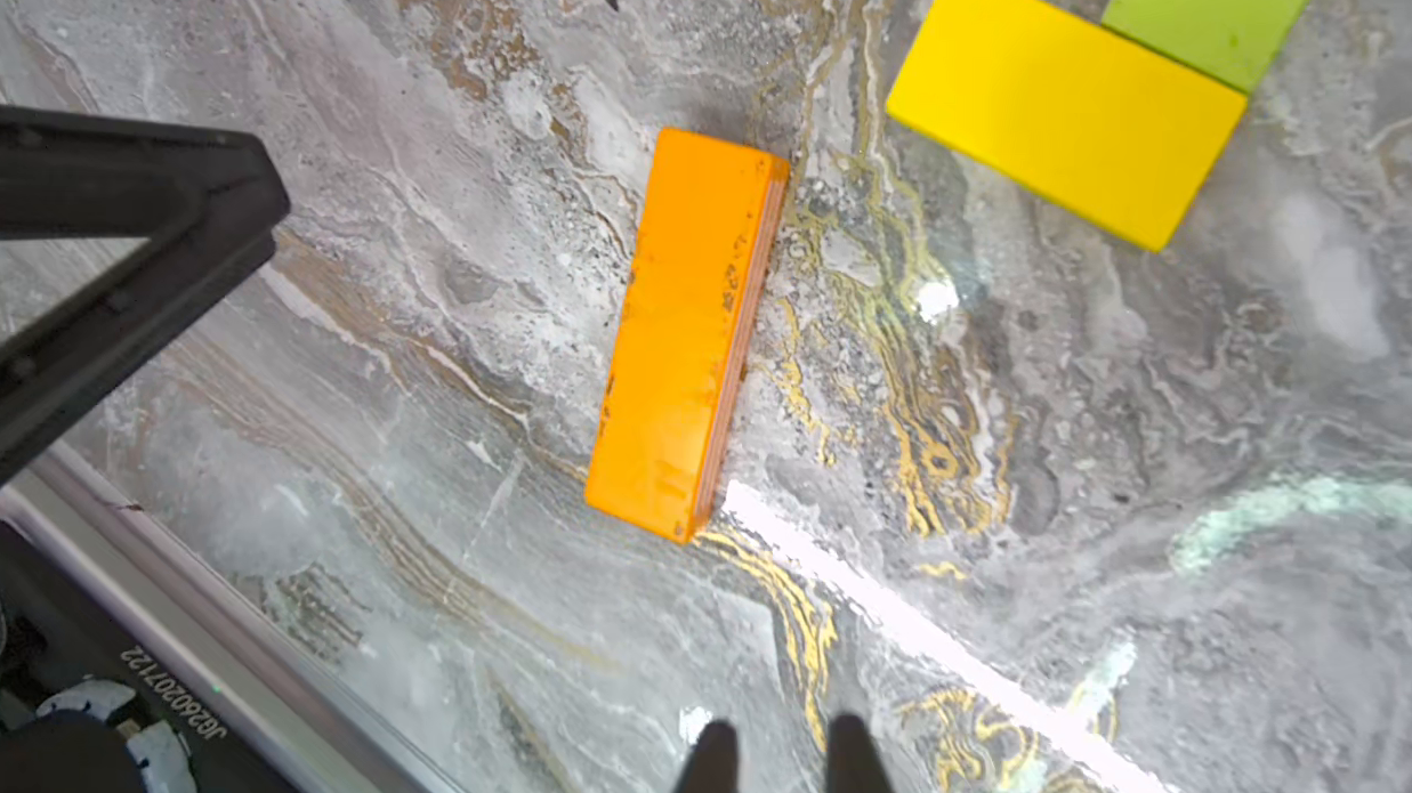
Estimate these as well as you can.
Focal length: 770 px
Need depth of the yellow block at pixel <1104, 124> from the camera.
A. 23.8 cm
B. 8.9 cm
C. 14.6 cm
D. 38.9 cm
C. 14.6 cm
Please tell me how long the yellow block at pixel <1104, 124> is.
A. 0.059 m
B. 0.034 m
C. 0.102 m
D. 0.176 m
A. 0.059 m
